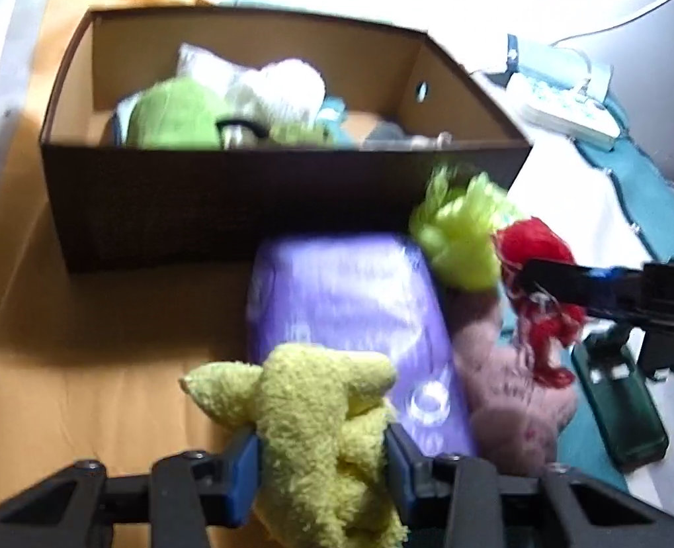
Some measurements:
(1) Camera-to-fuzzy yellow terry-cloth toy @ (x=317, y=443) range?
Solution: Around 13.2 cm.
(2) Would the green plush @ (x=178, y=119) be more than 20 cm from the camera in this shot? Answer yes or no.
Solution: Yes.
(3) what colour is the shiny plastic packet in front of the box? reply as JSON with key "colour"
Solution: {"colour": "purple"}
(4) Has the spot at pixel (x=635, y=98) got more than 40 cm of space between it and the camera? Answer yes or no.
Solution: Yes.
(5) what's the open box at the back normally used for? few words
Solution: storing or carrying things
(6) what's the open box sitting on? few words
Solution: a tan-brown surface
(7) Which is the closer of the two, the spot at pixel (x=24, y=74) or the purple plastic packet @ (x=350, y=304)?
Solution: The purple plastic packet @ (x=350, y=304).
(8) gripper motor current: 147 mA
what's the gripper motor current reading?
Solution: The gripper motor current is 147 mA.
